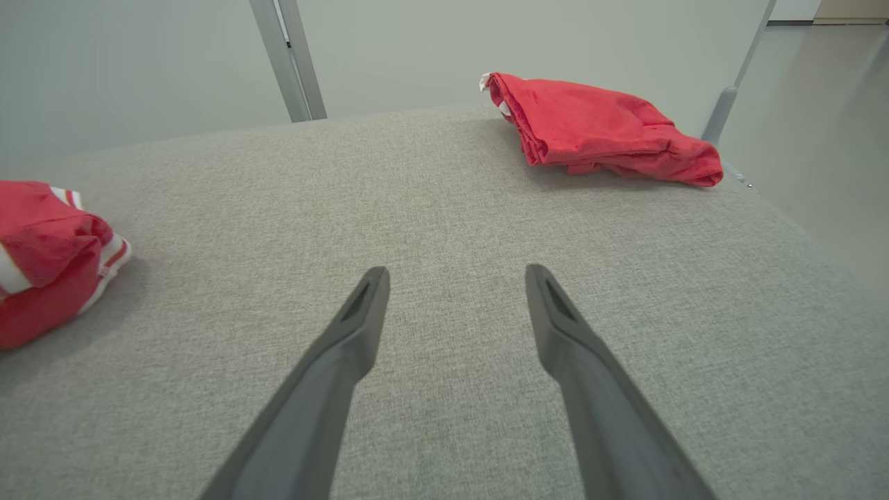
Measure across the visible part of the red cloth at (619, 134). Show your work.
Physical size ~ 15.7 cm
Endpoints: (507, 119), (713, 147)
Size in the image = sqrt((713 - 507)**2 + (147 - 119)**2) = 208 px
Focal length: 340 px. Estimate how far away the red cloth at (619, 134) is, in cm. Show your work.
Depth = focal length * physical size / size in the image = 340 * 15.7 / 208 = 25.7 cm
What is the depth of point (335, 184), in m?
0.26
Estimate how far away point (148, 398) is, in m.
0.15
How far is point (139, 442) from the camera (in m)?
0.14
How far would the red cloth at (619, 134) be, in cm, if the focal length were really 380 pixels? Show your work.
Depth = focal length * physical size / size in the image = 380 * 15.7 / 208 = 28.7 cm
